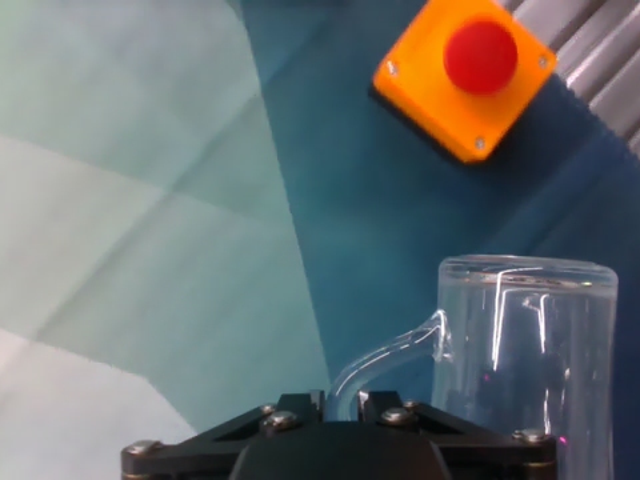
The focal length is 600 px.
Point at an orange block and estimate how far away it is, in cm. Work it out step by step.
Location: (467, 67)
Edges: (409, 27), (519, 114)
Apparent size = sqrt((519 - 409)^2 + (114 - 27)^2) = 140 px
Physical size ≈ 8.0 cm
Depth = focal length * physical size / apparent size = 600 * 8.0 / 140 = 34.3 cm
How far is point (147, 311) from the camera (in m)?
0.40
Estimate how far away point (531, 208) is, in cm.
41.6
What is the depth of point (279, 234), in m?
0.40
